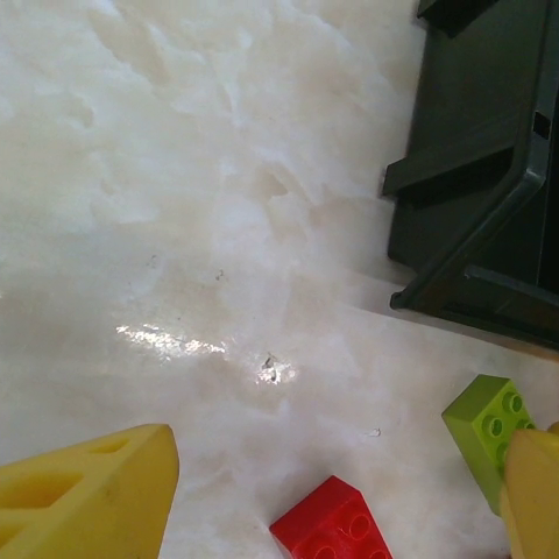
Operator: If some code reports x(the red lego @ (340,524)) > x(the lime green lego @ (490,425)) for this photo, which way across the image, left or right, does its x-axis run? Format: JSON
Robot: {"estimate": "left"}
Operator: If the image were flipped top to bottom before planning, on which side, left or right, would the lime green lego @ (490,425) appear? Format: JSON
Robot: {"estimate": "right"}
